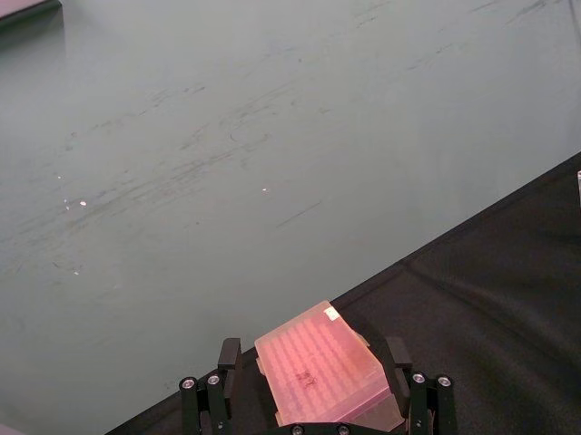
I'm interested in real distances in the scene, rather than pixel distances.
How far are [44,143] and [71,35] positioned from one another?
0.599 feet

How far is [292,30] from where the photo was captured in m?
0.687

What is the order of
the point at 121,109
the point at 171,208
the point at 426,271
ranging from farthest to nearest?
the point at 171,208, the point at 121,109, the point at 426,271

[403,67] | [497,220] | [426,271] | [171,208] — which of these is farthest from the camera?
[403,67]

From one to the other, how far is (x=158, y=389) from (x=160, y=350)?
0.094m

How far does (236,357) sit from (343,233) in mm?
682

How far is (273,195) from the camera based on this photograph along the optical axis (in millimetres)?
747

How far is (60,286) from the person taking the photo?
0.651 m

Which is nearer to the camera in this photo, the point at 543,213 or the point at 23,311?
the point at 543,213

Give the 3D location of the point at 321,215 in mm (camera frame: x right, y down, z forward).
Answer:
(66, 5, 795)

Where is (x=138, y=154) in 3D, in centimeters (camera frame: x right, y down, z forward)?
(-27.9, -10.6, 64.7)

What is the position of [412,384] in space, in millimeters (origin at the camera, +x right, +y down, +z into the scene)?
(49, 70, 144)

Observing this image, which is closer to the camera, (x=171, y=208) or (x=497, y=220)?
(x=497, y=220)

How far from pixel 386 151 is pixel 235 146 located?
343 millimetres

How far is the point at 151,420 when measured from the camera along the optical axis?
0.361m

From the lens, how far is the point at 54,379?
2.245ft

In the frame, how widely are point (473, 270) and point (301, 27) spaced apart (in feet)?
1.822

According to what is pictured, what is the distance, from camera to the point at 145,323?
71.9cm

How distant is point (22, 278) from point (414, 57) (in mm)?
891

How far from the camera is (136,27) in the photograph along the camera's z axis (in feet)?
1.978

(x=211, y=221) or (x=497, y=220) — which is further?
(x=211, y=221)

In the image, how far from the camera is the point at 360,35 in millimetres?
733

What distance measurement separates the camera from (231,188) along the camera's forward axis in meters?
0.715
